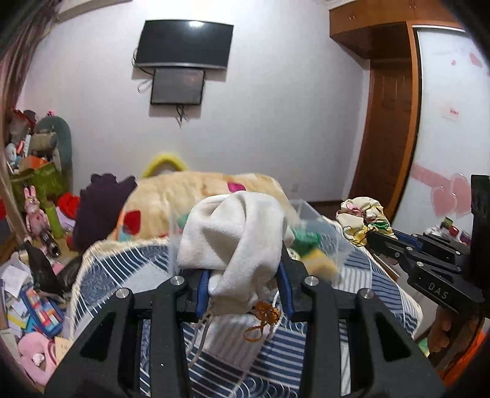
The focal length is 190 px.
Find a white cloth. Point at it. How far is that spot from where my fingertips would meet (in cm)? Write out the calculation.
Where the fingertips would meet: at (244, 247), depth ≈ 13.1 cm
White cloth: at (233, 235), depth ≈ 8.7 cm
Ahead = object depth - fingertip depth = 8.7 - 13.1 = -4.4 cm
Right of the fingertips ≈ -0.5 cm
Down from the fingertips ≈ -1.7 cm
Distance = sqrt(ahead^2 + right^2 + down^2) = sqrt((-4.4)^2 + (-0.5)^2 + (-1.7)^2) = 4.7 cm
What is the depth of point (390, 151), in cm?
153.8
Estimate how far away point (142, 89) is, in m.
1.096
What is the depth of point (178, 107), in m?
1.259
